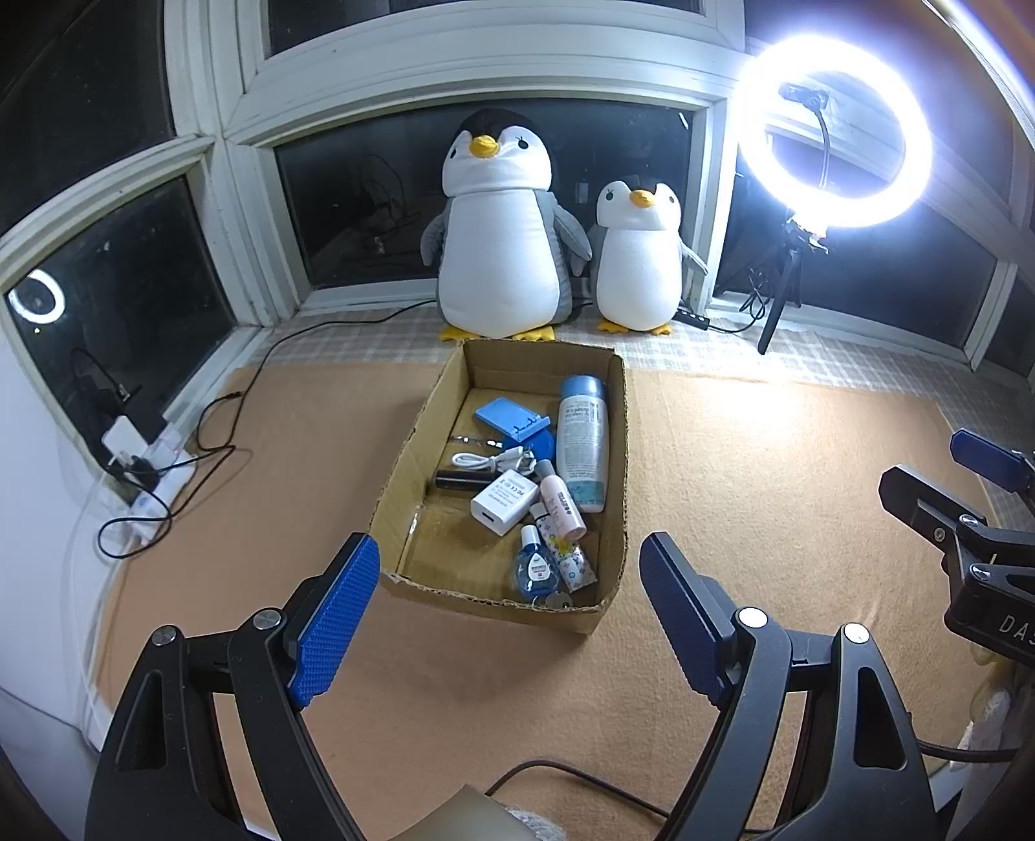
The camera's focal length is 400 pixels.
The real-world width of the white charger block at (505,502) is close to 0.052 m.
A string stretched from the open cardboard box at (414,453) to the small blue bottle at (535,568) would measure 0.137 m.
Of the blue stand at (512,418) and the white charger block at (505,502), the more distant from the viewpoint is the blue stand.
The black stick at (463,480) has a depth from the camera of 0.344 m.
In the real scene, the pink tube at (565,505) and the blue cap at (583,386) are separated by 0.134 m, point to point.
